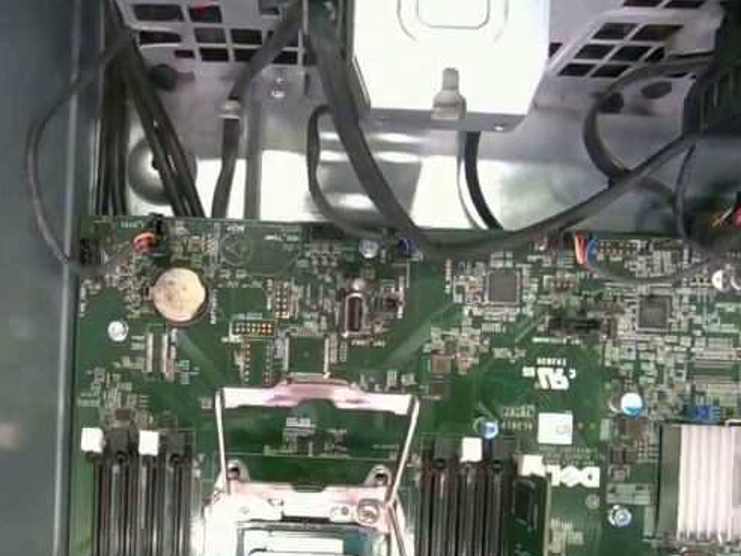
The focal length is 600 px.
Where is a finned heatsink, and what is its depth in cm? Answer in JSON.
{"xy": [713, 487], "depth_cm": 21.9}
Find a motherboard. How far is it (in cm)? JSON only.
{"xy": [472, 434], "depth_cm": 22.8}
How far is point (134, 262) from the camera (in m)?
0.230
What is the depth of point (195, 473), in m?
0.229
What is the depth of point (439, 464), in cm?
22.3
